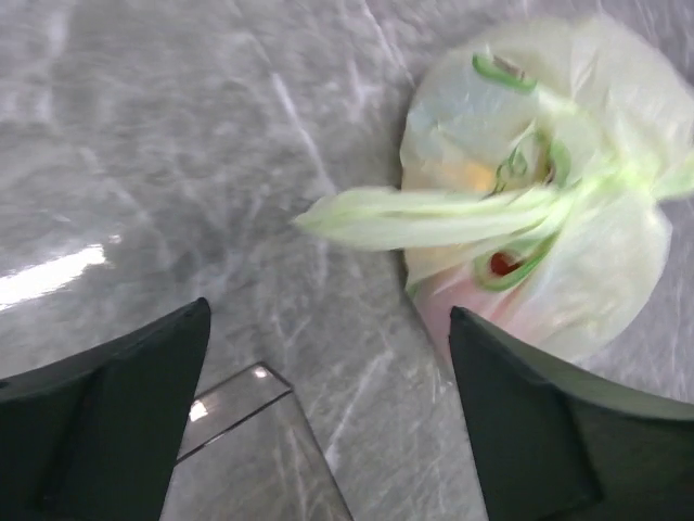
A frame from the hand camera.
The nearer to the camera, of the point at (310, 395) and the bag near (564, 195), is the bag near (564, 195).
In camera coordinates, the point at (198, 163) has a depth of 0.274 m.
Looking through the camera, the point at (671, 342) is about 0.526 m away.
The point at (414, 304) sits 0.329 m from the camera.
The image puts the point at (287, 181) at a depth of 0.300 m.
